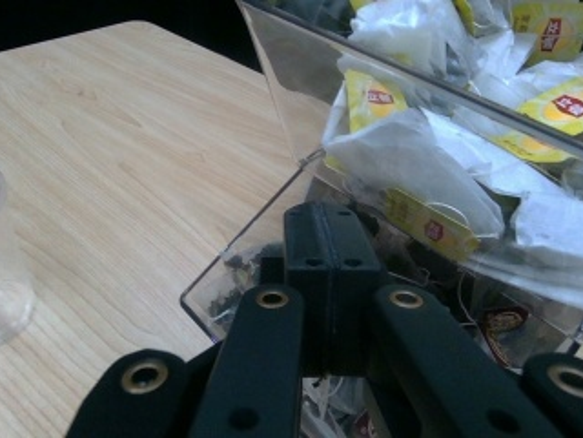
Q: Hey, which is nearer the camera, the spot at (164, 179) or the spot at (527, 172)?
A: The spot at (527, 172).
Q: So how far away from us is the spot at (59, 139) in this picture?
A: 36.3 cm.
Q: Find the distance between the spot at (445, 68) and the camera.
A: 15.1 cm.
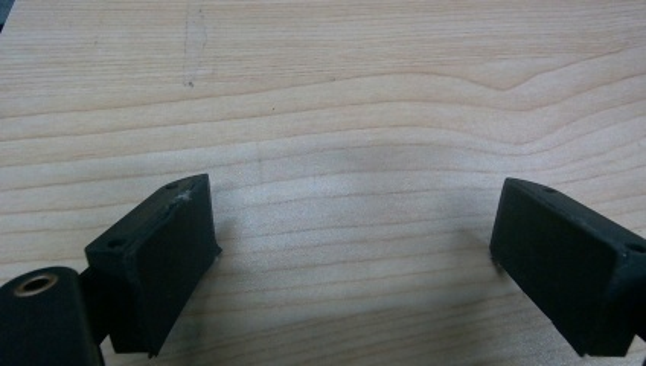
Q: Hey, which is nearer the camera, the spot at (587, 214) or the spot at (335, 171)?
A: The spot at (587, 214).
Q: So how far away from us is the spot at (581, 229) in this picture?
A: 6.1 cm.
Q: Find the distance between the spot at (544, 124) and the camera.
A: 12.3 cm.
